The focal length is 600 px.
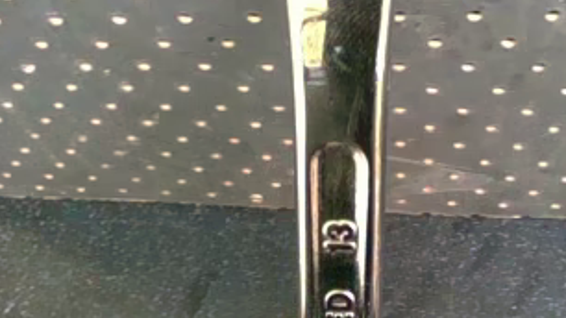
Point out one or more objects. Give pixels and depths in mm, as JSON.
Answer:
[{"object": "chrome combination wrench", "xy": [341, 93], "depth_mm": 72}, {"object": "dotted pegboard", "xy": [23, 0], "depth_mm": 227}]

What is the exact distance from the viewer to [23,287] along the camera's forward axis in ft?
1.123

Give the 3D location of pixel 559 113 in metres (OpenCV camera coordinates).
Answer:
(0.112, -0.018, 0.235)

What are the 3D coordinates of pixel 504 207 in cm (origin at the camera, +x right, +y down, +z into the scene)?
(11.4, 2.5, 30.2)

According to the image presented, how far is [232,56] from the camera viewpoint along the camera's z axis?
0.235 meters

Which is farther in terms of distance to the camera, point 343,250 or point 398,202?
point 398,202

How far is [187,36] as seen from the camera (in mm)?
229

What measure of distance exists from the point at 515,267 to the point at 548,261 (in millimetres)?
17

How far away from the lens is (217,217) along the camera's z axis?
34.1 centimetres

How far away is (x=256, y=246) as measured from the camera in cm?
32.8

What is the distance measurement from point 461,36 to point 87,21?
13.8cm

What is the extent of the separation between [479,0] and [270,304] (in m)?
0.187

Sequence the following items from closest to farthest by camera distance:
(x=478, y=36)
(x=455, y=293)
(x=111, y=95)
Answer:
(x=478, y=36) → (x=111, y=95) → (x=455, y=293)

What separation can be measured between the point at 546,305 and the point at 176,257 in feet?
0.635

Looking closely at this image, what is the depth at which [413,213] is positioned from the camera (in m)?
0.321

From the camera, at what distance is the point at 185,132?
0.284 meters

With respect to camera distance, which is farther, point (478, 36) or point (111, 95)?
point (111, 95)

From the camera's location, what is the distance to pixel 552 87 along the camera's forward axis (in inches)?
8.77
